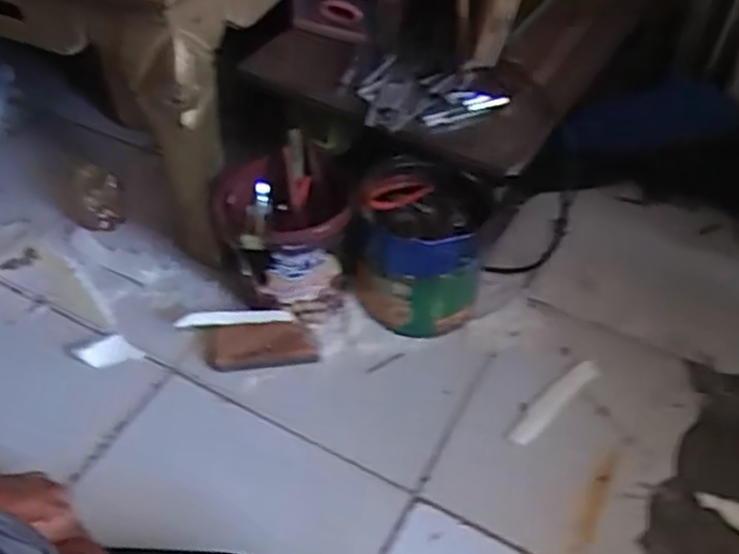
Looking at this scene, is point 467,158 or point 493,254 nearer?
point 467,158

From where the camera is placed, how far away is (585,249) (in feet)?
2.96

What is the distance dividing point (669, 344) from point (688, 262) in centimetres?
14.3

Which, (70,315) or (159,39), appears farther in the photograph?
(70,315)

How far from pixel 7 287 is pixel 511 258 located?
622mm

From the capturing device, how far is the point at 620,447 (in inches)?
28.60

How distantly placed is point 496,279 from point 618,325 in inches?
5.79

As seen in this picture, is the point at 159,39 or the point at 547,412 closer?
the point at 159,39

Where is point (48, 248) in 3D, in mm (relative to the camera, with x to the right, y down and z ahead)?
(-401, -36, 880)

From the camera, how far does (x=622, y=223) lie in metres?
0.94

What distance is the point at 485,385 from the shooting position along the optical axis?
2.518 feet

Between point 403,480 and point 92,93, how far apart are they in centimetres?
73.1

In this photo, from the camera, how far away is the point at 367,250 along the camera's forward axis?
0.73 metres

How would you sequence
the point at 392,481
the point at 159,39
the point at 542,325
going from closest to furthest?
1. the point at 159,39
2. the point at 392,481
3. the point at 542,325

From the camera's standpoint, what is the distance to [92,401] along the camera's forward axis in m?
0.75

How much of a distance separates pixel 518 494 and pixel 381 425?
5.95 inches

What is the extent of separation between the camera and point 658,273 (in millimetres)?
880

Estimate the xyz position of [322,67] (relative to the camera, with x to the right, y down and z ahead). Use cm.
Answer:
(-5.1, -22.4, 75.7)

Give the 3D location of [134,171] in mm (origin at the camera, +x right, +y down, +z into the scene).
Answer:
(-336, -150, 1006)

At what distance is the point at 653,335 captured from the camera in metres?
0.81

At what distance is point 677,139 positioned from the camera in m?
0.90

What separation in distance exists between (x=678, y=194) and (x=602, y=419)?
36.0 centimetres

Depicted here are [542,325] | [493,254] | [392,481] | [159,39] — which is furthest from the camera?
[493,254]
